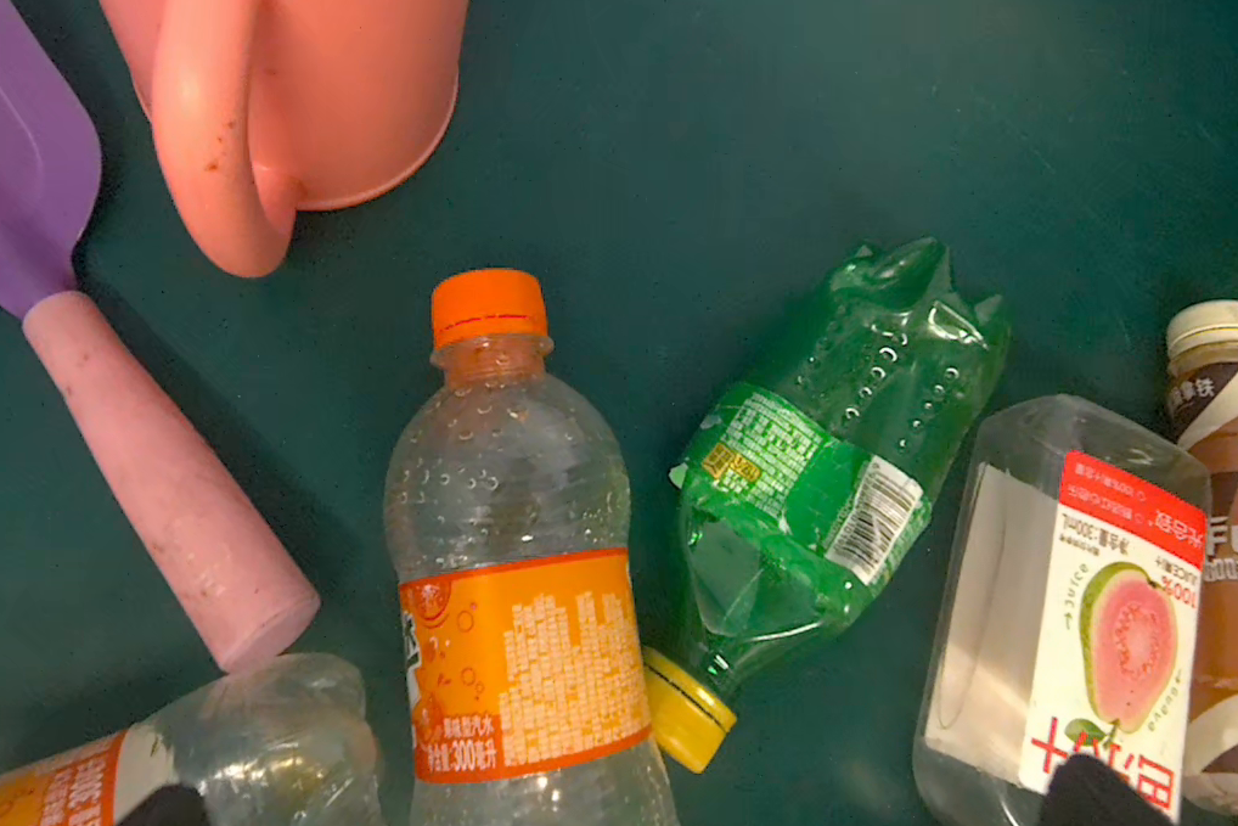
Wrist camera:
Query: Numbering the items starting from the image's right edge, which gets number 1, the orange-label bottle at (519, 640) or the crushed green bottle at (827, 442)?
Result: The crushed green bottle
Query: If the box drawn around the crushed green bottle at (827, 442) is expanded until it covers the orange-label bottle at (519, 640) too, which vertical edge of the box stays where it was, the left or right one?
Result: Right
